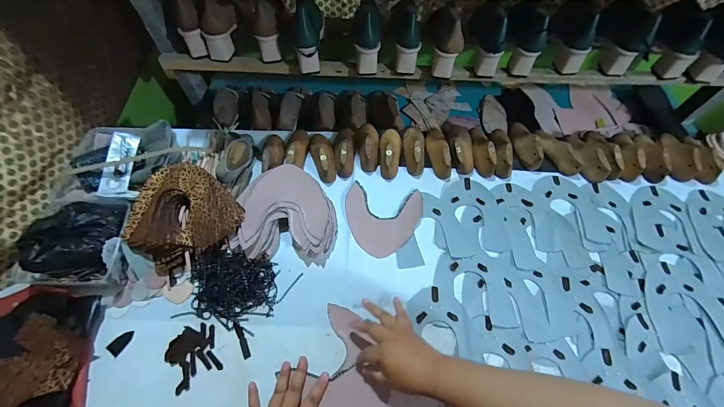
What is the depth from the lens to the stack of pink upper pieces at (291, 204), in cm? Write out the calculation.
Edge pixels: (229, 238), (336, 238)
Actual size parallel to the image plane ≈ 21.8 cm
Size in pixels = 336 - 229 = 107 px
Focal length ≈ 320 px
Depth = focal length * actual size / size in pixels = 320 * 21.8 / 107 = 65.2 cm
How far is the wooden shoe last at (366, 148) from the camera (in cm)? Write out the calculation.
Edge pixels: (368, 123), (368, 173)
Actual size parallel to the image plane ≈ 11.6 cm
Size in pixels = 173 - 123 = 50 px
Depth = focal length * actual size / size in pixels = 320 * 11.6 / 50 = 74.2 cm
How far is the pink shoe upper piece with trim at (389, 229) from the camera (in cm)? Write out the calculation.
Edge pixels: (345, 214), (422, 214)
Actual size parallel to the image plane ≈ 16.4 cm
Size in pixels = 422 - 345 = 77 px
Depth = focal length * actual size / size in pixels = 320 * 16.4 / 77 = 68.2 cm
